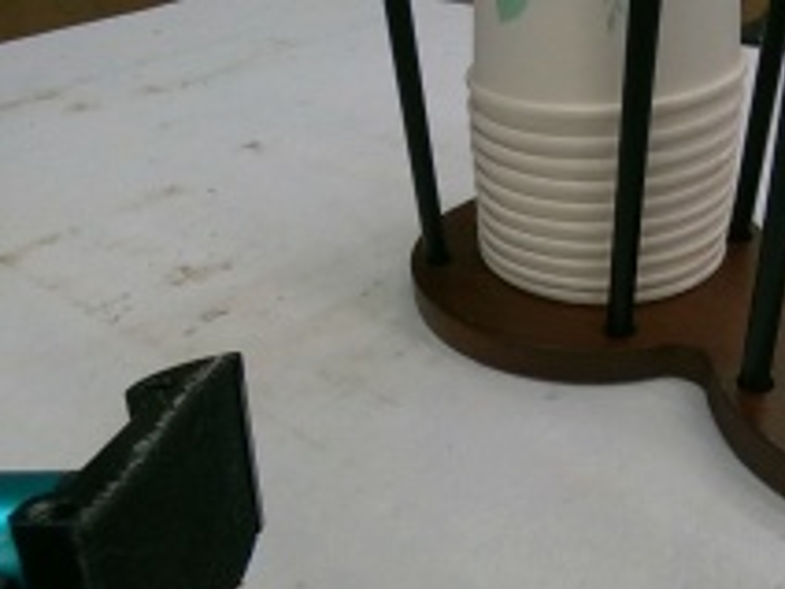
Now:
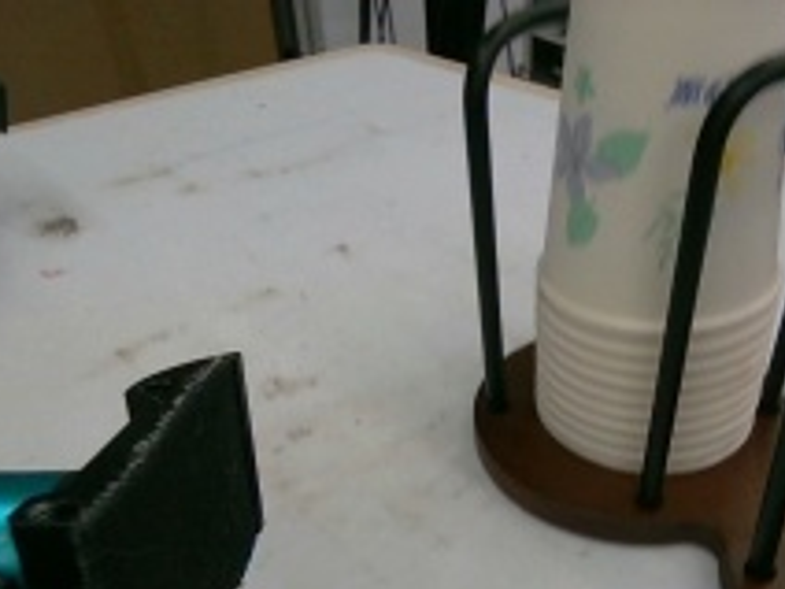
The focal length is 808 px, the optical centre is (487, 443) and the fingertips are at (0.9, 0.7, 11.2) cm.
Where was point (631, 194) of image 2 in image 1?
out of view
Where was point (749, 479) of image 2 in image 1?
[731, 300]
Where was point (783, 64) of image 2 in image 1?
out of view
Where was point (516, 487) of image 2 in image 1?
[466, 337]
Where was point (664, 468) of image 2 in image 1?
[633, 296]
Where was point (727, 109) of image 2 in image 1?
out of view
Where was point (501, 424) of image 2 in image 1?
[444, 275]
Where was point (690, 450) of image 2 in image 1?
[661, 269]
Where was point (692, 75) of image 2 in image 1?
out of view
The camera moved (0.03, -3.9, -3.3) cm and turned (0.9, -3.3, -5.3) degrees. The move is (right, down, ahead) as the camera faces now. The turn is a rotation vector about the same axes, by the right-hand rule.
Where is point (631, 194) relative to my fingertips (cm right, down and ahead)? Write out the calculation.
Match in image 1: out of view, so can't triangulate
Depth by eye ≈ 19.8 cm
Right of the camera = (x - centre x) * depth / focal length = (631 - 487) * 19.8 / 808 = 3.5 cm
Down from the camera = (y - centre y) * depth / focal length = (194 - 443) * 19.8 / 808 = -6.1 cm
From the fingertips = (right, down, depth) - fingertips = (3.5, -6.1, 19.8) - (0.9, 0.7, 11.2) = (2.6, -6.8, 8.6) cm
Is that point where the fingertips would close? no
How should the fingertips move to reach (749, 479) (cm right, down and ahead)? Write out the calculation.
Match in image 1: (731, 300)
Lens distortion: small
Corrected for the turn = (731, 300) rotated by (-0.9, 3.3, 5.3) degrees = (794, 336)
Shift in y = 336 - 479 = -143 px
Pixels from centre = 336 - 443 = -107 px
Depth = (focal length * move down - pixels from centre * move ahead) / shift = (808 * (-3.9) - (-107) * (-3.3)) / (-143) = (-3151.2 - 353.1) / (-143) = -3504.3 / (-143) = 24.5 cm
Right of the camera = (x - centre x) * depth / focal length = (749 - 487) * 24.5 / 808 = 7.9 cm
Down from the camera = (y - centre y) * depth / focal length = (479 - 443) * 24.5 / 808 = 1.1 cm
From the fingertips = (right, down, depth) - fingertips = (7.9, 1.1, 24.5) - (0.9, 0.7, 11.2) = (7.0, 0.4, 13.3) cm
Is that point where the fingertips would close? no
